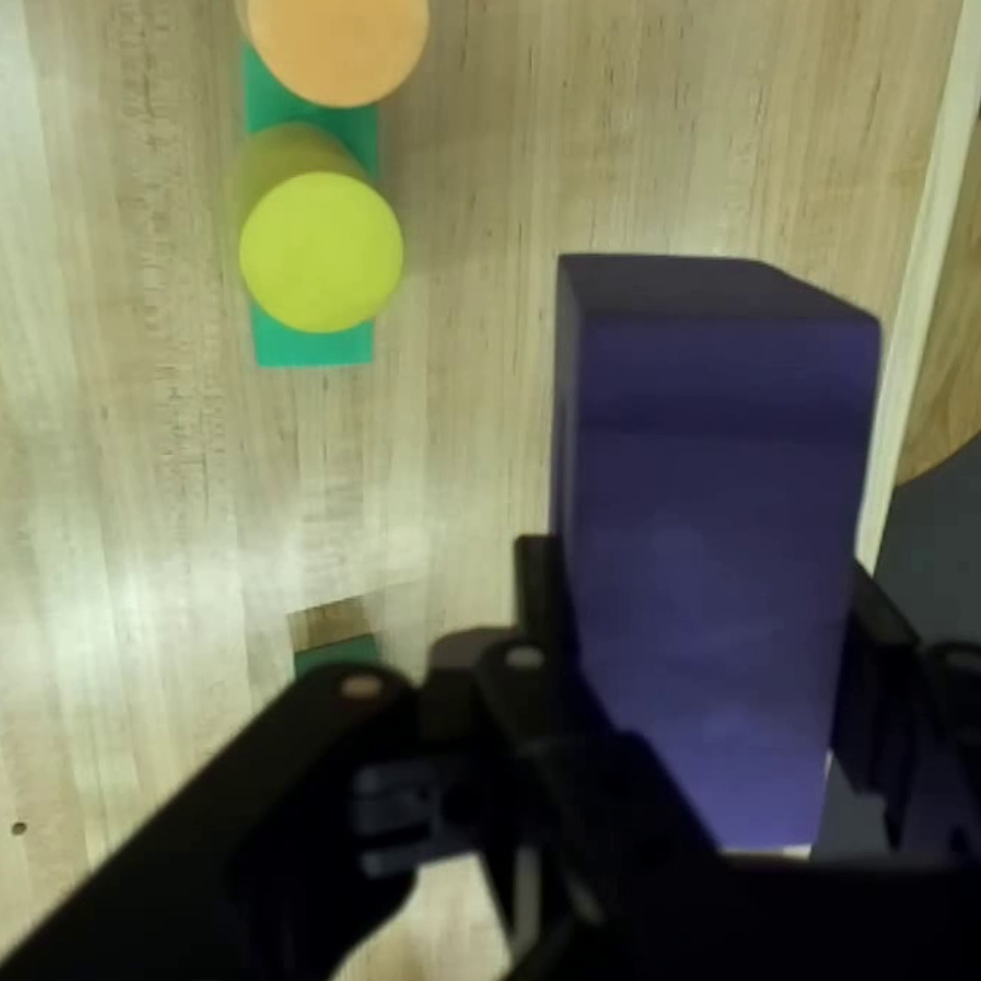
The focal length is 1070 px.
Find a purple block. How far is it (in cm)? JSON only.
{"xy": [718, 550], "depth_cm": 14.5}
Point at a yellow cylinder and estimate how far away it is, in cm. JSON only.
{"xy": [323, 250], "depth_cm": 24.7}
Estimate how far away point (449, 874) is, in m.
0.570
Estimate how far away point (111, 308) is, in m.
0.395
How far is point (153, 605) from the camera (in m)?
0.454
